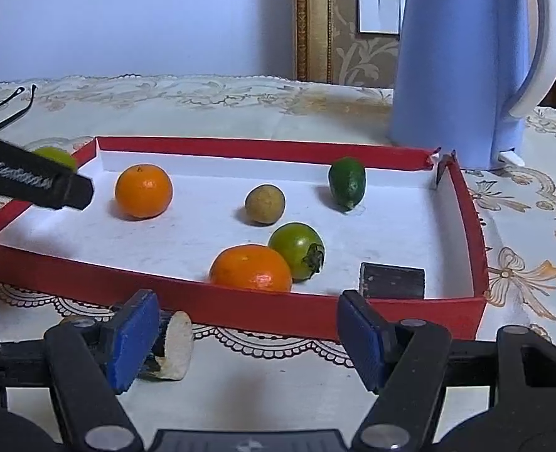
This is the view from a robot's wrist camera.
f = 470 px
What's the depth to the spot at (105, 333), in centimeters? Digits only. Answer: 9.5
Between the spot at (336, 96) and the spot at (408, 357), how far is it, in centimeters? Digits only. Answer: 61.5
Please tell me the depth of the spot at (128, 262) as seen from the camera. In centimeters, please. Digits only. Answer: 30.5
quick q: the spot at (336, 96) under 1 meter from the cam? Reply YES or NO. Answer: YES
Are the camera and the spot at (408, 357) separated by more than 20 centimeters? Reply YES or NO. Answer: NO
